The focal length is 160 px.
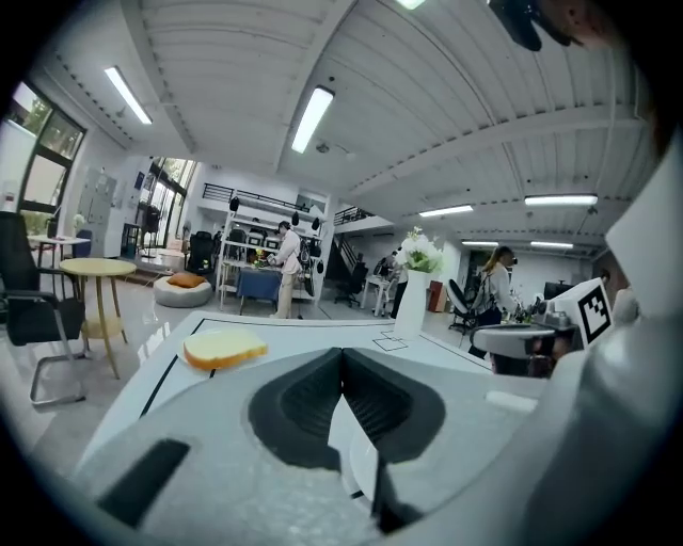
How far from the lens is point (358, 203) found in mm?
4212

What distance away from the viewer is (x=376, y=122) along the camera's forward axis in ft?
5.535

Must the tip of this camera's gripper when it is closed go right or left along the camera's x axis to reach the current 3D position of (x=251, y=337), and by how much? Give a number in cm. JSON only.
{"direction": "left", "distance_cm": 19.0}

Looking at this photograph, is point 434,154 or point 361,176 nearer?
point 434,154

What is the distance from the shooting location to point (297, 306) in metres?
3.059

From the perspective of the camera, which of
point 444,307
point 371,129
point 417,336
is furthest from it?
point 444,307

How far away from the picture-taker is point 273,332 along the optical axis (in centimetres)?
40.3

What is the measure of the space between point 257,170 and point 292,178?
0.821m

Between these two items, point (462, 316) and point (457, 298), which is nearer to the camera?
point (457, 298)

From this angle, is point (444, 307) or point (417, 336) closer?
point (417, 336)

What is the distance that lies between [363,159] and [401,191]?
51.86 inches

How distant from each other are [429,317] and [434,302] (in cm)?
96.6

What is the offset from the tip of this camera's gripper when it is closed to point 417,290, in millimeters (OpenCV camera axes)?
(248, 24, 397)

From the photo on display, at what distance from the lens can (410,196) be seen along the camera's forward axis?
355.5 cm

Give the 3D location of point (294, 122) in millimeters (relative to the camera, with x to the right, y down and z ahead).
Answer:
(-650, -2003, 1707)

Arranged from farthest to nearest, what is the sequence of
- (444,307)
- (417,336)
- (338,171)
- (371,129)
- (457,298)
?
(444,307) > (338,171) > (371,129) > (457,298) > (417,336)

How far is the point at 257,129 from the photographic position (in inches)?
76.56

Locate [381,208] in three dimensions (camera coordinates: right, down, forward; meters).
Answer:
(1.187, -1.760, 4.529)

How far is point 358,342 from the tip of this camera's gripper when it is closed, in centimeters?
37.4

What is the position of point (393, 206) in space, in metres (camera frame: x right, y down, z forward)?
(1.495, -1.775, 4.355)

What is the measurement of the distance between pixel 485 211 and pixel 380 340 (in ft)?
14.603

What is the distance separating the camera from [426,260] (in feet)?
1.558

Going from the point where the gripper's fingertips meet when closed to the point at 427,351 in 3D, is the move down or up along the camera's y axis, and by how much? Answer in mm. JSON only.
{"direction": "down", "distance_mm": 208}

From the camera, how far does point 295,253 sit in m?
2.181

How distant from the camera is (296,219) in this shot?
2.958 metres

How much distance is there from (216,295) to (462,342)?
458.7cm

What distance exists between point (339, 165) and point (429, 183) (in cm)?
185.8
